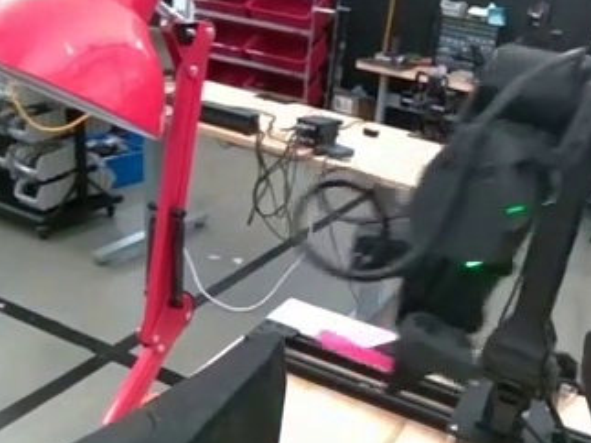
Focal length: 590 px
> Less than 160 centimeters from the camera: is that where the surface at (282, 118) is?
No
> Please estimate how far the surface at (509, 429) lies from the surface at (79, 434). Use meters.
Approximately 1.599 meters
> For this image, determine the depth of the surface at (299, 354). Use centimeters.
Approximately 85.9 centimeters
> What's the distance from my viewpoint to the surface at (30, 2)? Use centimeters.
Approximately 34.9 centimeters
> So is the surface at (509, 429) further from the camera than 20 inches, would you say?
Yes
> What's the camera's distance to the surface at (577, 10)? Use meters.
Approximately 4.416 meters
